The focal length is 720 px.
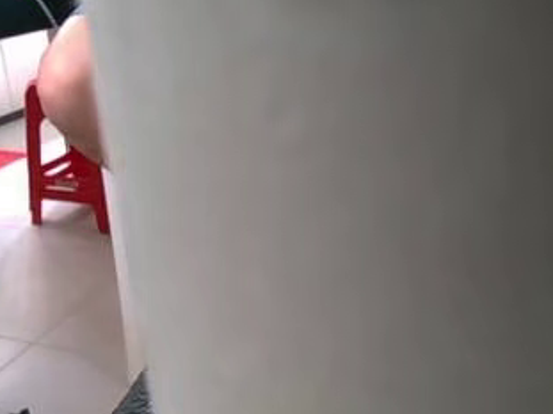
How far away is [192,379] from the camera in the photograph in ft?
0.22

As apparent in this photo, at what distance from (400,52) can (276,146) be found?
0.01 metres

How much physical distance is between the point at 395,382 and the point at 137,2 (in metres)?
0.04

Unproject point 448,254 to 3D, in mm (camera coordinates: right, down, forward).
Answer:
(13, 4, 54)

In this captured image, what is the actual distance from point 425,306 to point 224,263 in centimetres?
1.7

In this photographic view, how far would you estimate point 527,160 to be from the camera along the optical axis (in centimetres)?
5.1

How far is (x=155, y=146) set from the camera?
0.204 ft

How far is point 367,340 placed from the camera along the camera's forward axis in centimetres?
5.7

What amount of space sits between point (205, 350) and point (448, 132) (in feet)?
0.10

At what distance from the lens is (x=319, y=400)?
0.06 metres

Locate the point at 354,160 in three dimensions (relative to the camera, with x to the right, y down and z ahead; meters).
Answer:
(0.006, -0.003, 0.054)

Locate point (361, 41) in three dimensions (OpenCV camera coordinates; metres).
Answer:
(0.006, -0.012, 0.052)

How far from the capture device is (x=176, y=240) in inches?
2.50

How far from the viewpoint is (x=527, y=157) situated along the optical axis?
0.05 meters

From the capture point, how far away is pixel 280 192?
0.06 m

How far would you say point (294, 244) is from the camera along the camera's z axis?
0.06 meters
